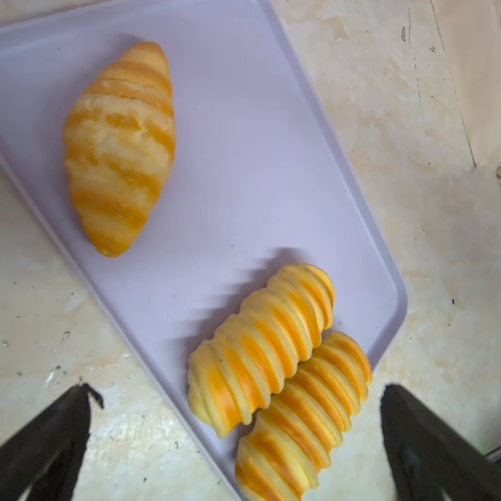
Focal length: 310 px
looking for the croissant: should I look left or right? left
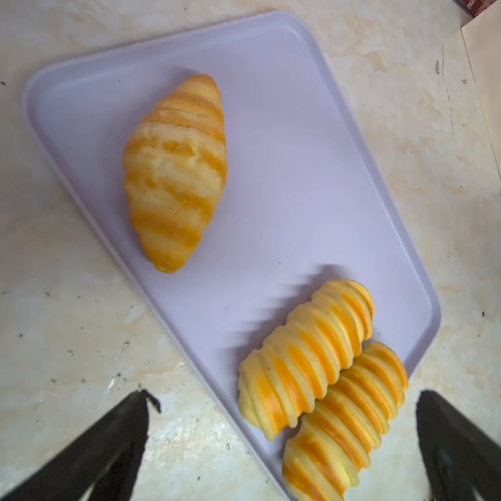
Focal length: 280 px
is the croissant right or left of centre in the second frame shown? left
